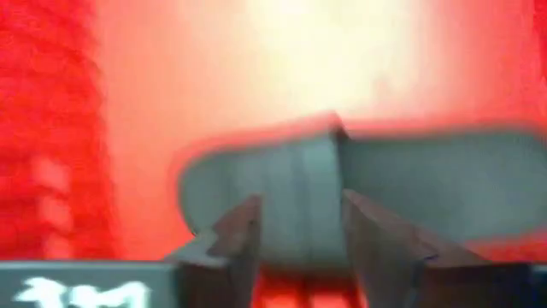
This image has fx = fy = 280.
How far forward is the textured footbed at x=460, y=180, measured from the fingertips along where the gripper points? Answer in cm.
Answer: 8.0
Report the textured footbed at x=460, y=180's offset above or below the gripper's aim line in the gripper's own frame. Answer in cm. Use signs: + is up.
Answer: -2.9
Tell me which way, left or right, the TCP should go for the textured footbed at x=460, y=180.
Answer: right
